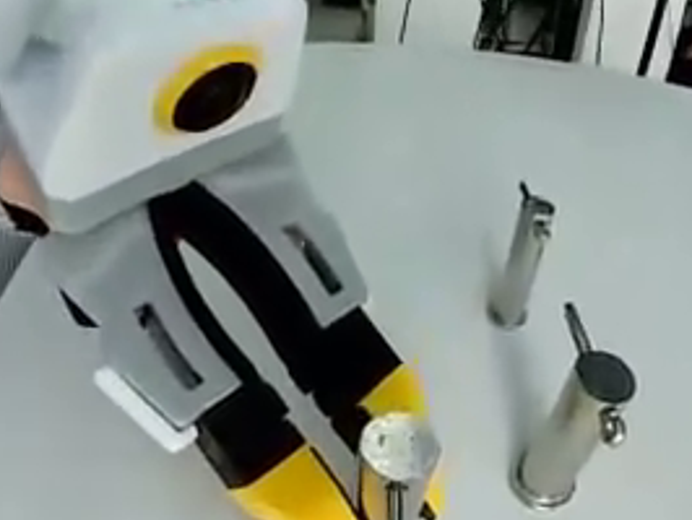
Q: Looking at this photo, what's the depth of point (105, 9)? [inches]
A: 3.7 inches.
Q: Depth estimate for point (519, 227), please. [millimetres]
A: 215 millimetres.
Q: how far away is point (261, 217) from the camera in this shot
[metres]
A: 0.164 metres.
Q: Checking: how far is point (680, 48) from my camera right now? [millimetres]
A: 1911 millimetres.
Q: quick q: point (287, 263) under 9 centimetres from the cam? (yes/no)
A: No.
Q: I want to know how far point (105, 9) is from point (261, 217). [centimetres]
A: 8.2 centimetres.
